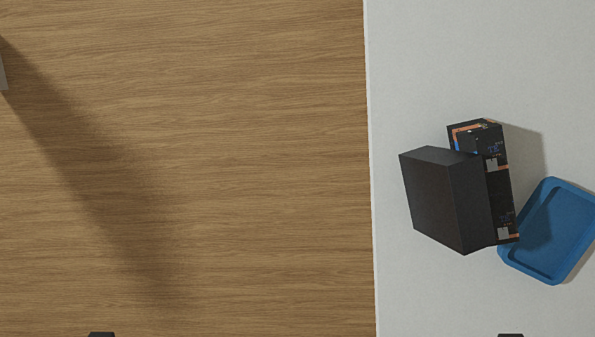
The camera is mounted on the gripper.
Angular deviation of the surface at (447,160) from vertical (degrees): 0
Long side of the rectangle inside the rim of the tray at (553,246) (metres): 0.07
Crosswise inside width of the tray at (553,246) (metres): 0.05
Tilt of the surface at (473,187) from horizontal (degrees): 23
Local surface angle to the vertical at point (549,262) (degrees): 90
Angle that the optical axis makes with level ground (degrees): 74
